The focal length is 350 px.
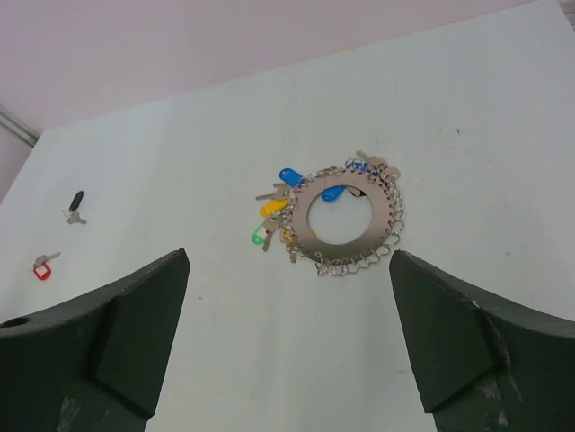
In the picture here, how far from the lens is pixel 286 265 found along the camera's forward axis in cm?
45.1

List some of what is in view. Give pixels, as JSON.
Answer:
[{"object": "flat silver keyring", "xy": [345, 253]}]

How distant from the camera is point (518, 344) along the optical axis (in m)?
0.066

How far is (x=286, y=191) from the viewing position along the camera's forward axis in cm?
50.9

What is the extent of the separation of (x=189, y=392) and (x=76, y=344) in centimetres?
38.9

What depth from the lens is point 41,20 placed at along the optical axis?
2.036 feet

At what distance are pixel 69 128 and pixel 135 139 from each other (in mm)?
251

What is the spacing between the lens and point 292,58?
654 mm

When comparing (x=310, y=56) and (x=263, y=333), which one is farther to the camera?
(x=310, y=56)

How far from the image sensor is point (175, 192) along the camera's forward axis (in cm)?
59.3

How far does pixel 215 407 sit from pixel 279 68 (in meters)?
0.571

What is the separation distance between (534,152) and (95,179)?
0.734m

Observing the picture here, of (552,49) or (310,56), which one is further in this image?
(310,56)

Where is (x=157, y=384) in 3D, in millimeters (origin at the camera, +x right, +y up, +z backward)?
(-45, -56, -117)

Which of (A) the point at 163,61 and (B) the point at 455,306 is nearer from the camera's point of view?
(B) the point at 455,306

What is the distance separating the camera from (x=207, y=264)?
0.495 m

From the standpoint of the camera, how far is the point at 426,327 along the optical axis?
0.111 m

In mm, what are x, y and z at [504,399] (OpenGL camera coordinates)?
(44, -37, -72)
